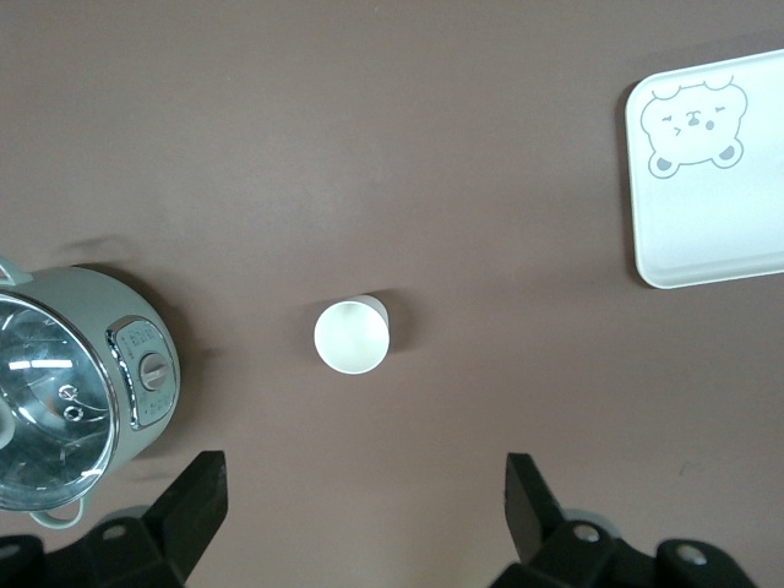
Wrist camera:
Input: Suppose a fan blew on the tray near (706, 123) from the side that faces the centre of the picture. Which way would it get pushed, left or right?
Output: right
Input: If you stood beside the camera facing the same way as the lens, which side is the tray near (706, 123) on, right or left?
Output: right
